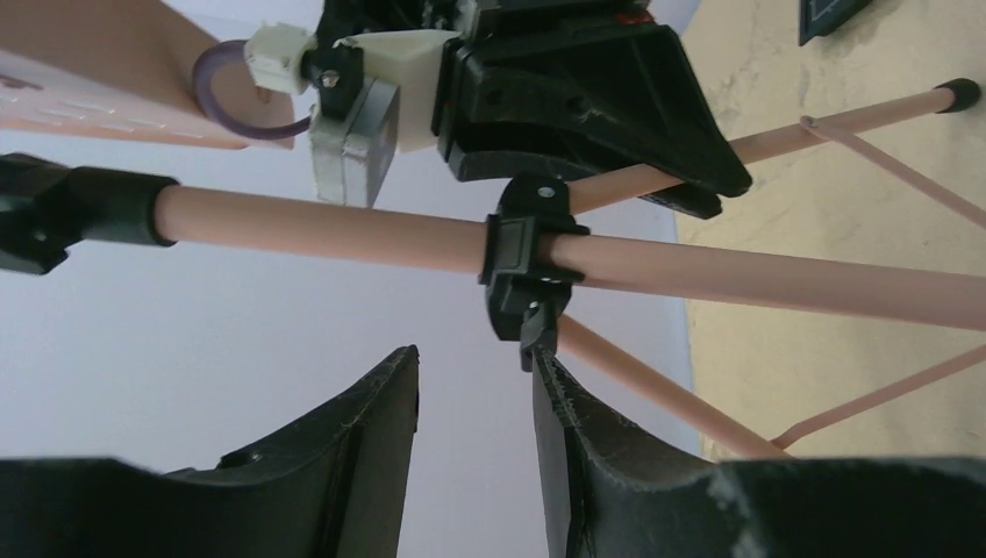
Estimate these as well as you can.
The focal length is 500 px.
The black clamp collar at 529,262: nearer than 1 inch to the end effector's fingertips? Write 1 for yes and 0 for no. 0
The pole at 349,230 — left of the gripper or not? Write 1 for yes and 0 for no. 1
